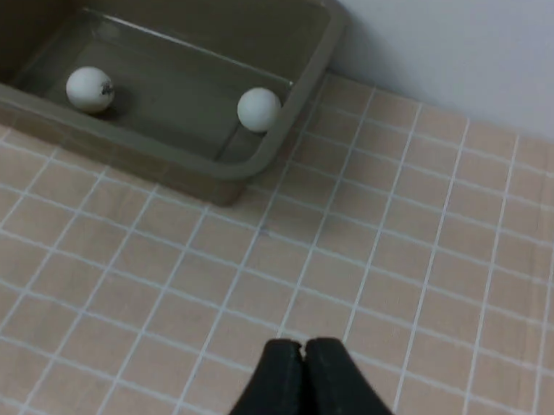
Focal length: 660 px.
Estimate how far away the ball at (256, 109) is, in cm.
58.5
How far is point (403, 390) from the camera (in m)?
0.475
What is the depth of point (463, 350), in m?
0.496
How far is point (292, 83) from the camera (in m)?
0.635
